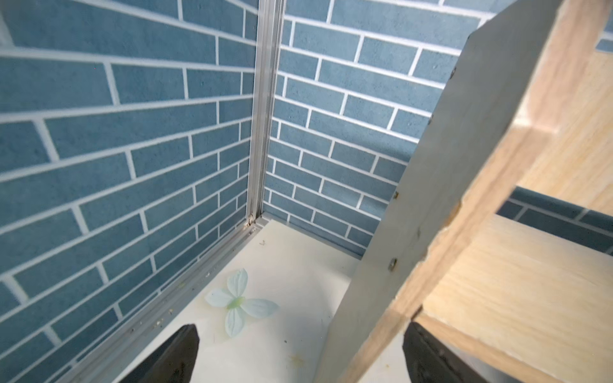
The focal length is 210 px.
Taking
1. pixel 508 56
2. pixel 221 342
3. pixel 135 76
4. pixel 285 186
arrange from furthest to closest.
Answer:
1. pixel 285 186
2. pixel 221 342
3. pixel 135 76
4. pixel 508 56

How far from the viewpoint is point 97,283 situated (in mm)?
281

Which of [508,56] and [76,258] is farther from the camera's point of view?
[76,258]

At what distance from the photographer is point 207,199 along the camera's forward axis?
0.423 m

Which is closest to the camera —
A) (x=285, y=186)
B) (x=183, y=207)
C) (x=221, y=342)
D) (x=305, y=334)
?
(x=221, y=342)

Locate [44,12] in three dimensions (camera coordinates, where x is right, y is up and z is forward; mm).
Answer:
(-202, 140, 170)

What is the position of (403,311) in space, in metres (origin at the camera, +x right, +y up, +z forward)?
(0.049, -0.050, 0.103)

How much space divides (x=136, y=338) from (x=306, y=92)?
0.482 metres

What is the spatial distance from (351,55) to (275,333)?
44.7 centimetres

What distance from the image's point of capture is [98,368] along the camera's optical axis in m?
0.283

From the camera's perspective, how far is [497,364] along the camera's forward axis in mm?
95

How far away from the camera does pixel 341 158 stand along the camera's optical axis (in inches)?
17.80

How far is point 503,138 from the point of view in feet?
0.208

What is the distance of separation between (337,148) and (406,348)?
39.2 cm

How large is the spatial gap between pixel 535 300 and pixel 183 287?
445 millimetres

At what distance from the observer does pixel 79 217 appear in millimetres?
236

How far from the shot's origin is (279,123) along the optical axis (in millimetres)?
480

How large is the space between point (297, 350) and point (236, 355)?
0.086 metres

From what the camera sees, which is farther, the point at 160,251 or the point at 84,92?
the point at 160,251

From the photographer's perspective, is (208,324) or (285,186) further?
(285,186)

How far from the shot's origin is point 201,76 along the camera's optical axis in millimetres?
316

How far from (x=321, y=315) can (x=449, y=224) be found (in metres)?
0.335

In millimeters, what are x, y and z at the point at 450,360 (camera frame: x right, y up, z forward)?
(50, -49, 71)
